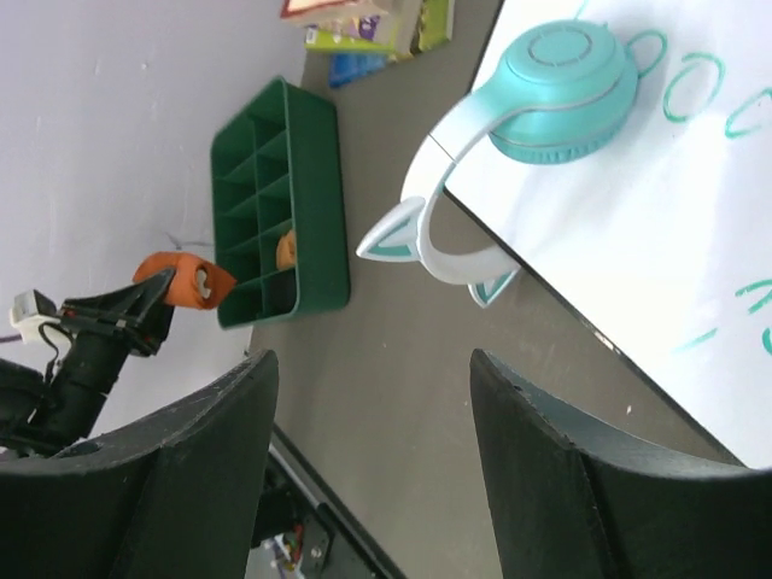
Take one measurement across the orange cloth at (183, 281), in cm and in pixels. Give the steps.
Actual size ~ 6.3 cm
Endpoints: (172, 304), (196, 256)
Size in the image = sqrt((196 - 172)**2 + (304 - 256)**2) = 54 px
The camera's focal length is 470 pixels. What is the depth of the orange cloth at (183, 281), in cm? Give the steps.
Depth = focal length * actual size / size in the image = 470 * 6.3 / 54 = 54.8 cm
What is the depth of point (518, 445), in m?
0.10
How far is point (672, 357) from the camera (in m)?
0.29
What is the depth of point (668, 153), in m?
0.28
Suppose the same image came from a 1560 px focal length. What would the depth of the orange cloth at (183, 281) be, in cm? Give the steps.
Depth = focal length * actual size / size in the image = 1560 * 6.3 / 54 = 182.0 cm
